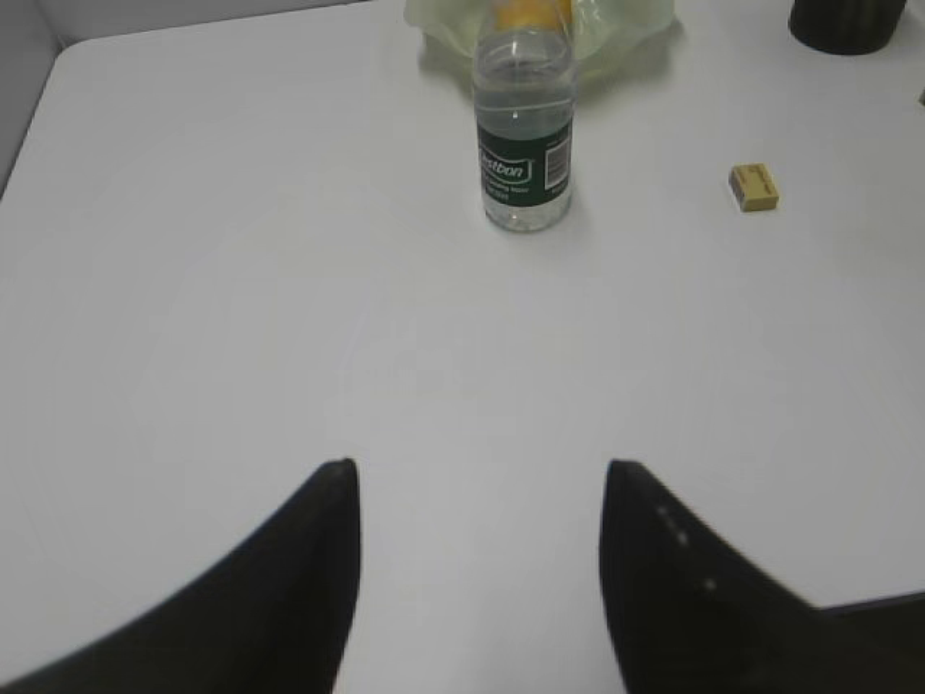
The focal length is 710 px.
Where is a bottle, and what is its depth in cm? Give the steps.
Location: (525, 61)
Edge pixels: (476, 115), (571, 115)
Size in pixels = 571 - 476 = 95 px
Physical size ≈ 5.4 cm
Depth = focal length * physical size / size in pixels = 710 * 5.4 / 95 = 40.4 cm
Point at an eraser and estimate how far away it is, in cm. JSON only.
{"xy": [749, 180], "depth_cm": 46.4}
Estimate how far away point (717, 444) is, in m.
0.36
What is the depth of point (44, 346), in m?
0.43
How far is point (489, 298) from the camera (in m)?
0.43
